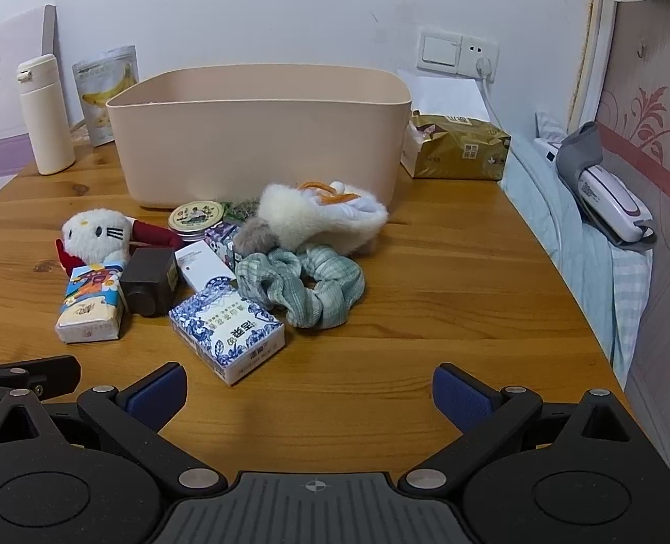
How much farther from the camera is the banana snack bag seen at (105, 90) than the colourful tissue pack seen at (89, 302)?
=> 267mm
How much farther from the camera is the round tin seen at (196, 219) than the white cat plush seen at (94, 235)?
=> 56mm
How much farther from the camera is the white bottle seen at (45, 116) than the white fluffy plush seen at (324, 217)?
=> 136mm
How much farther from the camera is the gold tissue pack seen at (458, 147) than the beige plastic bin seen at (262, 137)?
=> 132mm
